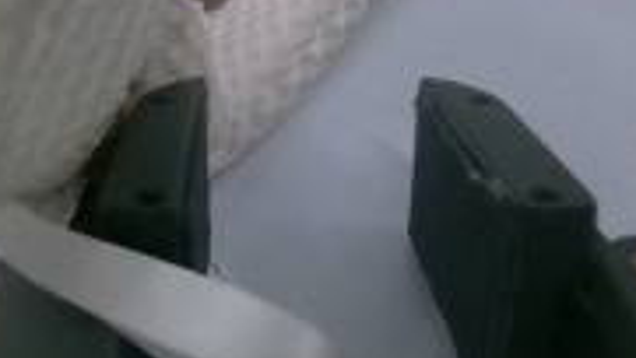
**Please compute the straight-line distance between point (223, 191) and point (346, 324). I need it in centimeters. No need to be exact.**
3 cm.

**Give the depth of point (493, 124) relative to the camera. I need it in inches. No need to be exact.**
3 in.

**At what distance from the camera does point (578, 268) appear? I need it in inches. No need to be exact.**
3 in.

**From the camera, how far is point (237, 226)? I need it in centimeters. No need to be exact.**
12 cm.

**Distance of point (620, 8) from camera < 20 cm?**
Yes.

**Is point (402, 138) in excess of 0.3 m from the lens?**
No.

